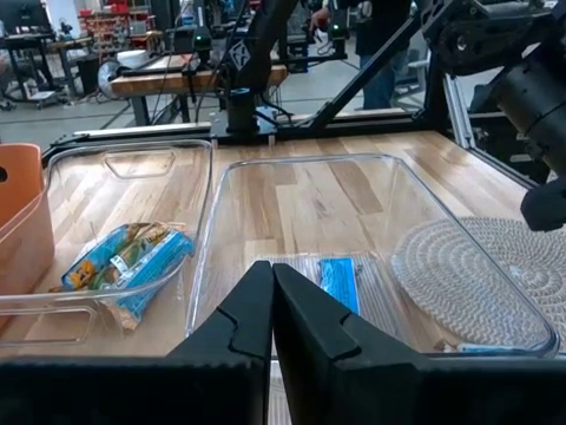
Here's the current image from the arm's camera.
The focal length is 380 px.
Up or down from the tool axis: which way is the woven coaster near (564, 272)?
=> Down.
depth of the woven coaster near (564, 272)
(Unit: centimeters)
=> ~33.8 centimeters.
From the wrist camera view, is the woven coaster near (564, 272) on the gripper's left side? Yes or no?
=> No.
